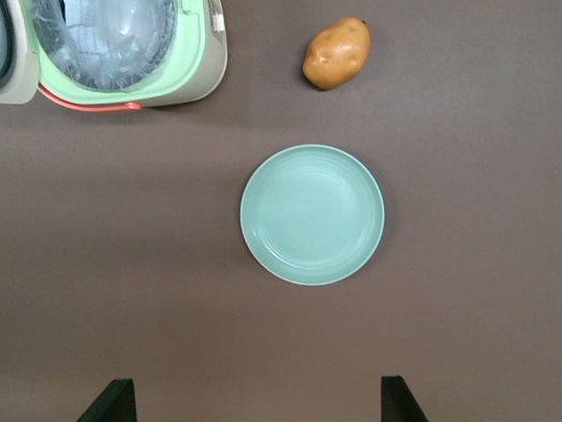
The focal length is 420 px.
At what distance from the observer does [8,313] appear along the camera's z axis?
67.5cm

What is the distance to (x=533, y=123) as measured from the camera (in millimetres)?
548

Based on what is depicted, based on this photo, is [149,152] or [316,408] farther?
[316,408]

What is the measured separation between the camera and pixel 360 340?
0.627 m

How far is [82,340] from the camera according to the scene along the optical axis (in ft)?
2.203

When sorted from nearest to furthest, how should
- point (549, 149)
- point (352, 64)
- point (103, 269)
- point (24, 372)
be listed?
point (352, 64) < point (549, 149) < point (103, 269) < point (24, 372)

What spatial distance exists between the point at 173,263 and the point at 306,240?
0.208 metres

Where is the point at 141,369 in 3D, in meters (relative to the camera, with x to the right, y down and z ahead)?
(-0.228, 0.260, 0.671)

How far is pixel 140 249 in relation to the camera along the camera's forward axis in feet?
2.077

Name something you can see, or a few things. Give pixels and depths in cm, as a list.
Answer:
- plate (311, 215): 59.1 cm
- potato (336, 52): 50.4 cm
- open cooker (111, 33): 39.7 cm

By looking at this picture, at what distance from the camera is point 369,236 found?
22.97 inches

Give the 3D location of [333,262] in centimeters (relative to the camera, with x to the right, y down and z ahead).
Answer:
(7.6, 7.5, 59.7)

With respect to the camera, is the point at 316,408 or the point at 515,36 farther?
the point at 316,408

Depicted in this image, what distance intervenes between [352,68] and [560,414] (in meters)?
0.612

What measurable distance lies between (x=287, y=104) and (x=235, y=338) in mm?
361

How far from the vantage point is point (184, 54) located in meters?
0.406

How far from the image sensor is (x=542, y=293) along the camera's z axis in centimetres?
58.8

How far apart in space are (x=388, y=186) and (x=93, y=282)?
1.554ft
